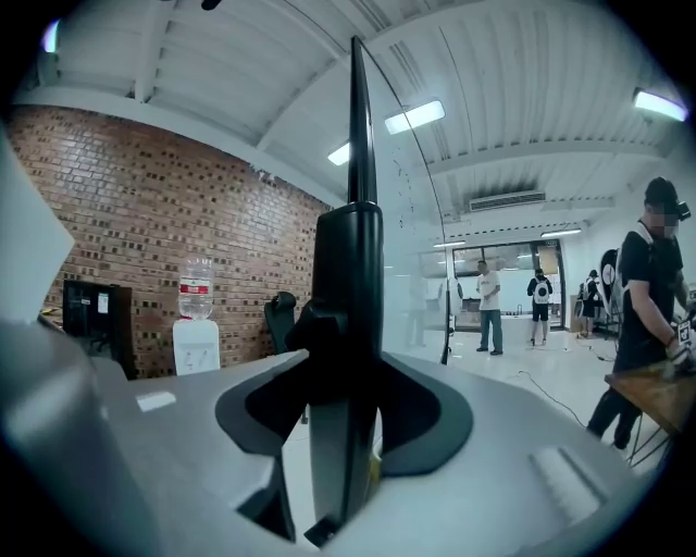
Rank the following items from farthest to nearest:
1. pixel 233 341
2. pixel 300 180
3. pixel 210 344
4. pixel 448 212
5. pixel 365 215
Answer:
1. pixel 448 212
2. pixel 300 180
3. pixel 233 341
4. pixel 210 344
5. pixel 365 215

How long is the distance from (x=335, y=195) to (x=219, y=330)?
88.88 inches

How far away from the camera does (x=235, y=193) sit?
126.9cm

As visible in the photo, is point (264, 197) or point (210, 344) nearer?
point (210, 344)

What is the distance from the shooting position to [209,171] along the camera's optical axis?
1.062 m

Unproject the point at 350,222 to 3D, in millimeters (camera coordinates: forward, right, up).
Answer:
(93, 3, 30)

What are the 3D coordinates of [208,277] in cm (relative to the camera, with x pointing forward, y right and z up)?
(90.2, -90.8, -2.9)

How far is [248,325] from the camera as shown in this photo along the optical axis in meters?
1.327

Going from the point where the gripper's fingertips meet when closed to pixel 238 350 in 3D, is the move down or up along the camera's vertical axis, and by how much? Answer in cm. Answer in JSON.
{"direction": "down", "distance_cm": 63.2}

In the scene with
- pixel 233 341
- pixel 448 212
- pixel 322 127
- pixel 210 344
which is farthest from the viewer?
pixel 448 212

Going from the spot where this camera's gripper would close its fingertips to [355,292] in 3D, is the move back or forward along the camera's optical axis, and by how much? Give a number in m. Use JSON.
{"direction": "back", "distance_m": 0.020}

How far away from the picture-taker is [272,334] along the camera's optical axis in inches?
46.87

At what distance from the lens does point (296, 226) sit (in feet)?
5.927

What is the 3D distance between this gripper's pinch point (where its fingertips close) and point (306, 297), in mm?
1823

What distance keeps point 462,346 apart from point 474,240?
254.7 centimetres

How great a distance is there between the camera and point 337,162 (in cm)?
146.6

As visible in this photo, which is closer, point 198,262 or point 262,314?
point 198,262

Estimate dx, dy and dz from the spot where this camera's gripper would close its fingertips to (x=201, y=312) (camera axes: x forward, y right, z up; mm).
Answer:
(747, -930, -203)

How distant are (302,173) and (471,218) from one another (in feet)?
9.380

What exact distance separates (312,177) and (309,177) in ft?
0.531

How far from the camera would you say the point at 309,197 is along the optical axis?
196.5 cm

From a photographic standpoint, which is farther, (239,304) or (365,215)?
(239,304)

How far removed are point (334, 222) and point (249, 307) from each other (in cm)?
156.0

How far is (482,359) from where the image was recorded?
1.941 m

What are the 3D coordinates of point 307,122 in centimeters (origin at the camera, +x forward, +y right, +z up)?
(129.0, -38.6, 153.3)

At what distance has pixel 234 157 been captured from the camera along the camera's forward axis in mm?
1224

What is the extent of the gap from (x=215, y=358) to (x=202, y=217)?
1.095 m
